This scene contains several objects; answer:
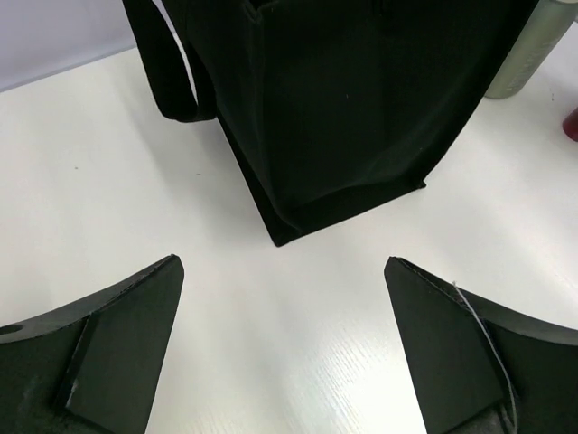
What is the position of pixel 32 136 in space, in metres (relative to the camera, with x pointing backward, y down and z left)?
(-0.477, -0.114, 0.353)

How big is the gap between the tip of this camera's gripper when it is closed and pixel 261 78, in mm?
120

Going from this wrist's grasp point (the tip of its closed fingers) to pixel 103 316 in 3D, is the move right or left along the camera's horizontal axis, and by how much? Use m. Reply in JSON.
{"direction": "left", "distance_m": 0.043}

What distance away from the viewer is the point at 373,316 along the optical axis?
0.378 meters

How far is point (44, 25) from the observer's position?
0.496 metres

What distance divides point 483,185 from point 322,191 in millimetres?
247

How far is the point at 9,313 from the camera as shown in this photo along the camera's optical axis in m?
0.372

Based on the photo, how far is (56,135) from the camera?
1.573ft

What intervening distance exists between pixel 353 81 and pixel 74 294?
36.0 centimetres

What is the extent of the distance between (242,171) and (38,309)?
0.904 feet

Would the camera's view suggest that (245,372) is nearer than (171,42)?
No

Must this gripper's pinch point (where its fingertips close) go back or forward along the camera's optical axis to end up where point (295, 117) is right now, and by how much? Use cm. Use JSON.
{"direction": "forward", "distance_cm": 9.5}

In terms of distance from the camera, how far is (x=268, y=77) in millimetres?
209

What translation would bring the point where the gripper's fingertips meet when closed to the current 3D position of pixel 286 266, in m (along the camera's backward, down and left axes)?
(-0.252, 0.033, 0.002)

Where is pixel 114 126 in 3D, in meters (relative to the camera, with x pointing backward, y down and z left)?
(-0.488, -0.131, 0.246)

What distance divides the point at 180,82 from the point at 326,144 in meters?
0.149

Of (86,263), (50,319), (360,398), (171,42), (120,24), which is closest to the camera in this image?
(50,319)

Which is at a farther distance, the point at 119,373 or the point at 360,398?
the point at 360,398

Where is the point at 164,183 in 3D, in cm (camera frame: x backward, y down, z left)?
(-44.7, -4.6, 16.0)

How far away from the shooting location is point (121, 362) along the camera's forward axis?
94 mm

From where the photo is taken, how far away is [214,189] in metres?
0.445

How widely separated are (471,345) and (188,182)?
41.3 cm

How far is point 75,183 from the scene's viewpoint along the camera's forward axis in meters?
0.445

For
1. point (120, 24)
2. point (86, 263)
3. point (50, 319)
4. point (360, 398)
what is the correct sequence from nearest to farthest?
point (50, 319) < point (360, 398) < point (86, 263) < point (120, 24)

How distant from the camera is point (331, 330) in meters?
0.370

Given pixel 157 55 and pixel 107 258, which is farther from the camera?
pixel 107 258

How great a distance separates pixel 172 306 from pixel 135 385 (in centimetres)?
3.5
